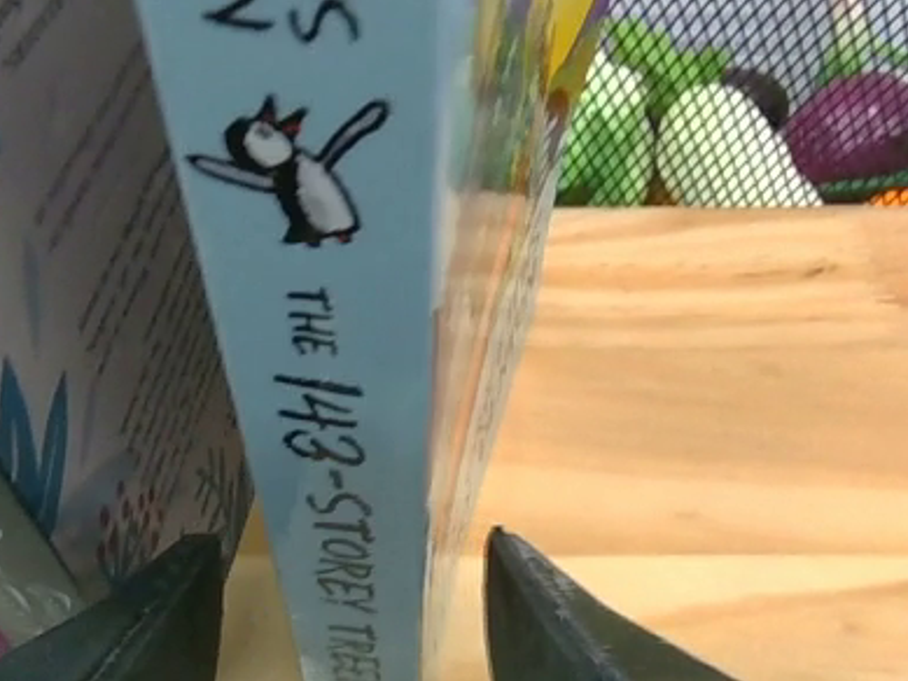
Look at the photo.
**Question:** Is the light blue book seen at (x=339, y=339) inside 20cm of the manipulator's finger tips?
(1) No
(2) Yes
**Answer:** 2

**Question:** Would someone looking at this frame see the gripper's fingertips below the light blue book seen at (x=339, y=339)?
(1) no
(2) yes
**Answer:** 2

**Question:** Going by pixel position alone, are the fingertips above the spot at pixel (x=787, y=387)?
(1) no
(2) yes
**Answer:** 1

